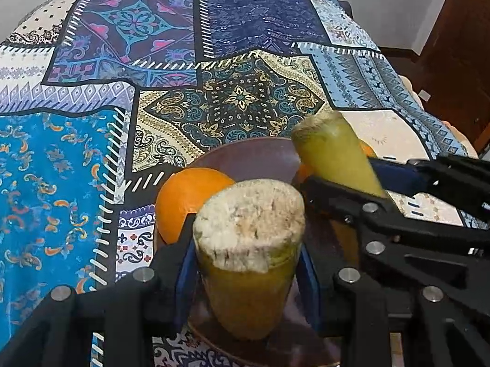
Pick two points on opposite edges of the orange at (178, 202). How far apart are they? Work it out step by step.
Physical span ≈ 5.0 cm
Endpoints: (156, 225), (213, 169)
Span in pixels = sqrt((213 - 156)^2 + (225 - 169)^2) = 80 px
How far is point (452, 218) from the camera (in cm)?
24.2
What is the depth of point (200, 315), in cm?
14.5
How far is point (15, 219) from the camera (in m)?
0.16
